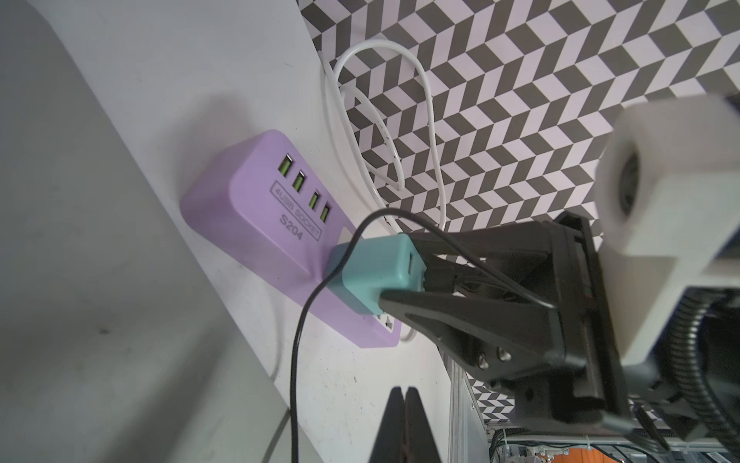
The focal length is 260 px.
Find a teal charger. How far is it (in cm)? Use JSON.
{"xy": [384, 266], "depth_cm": 13.3}
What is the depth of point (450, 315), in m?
0.12
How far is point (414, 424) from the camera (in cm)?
7.4
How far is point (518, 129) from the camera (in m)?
0.31
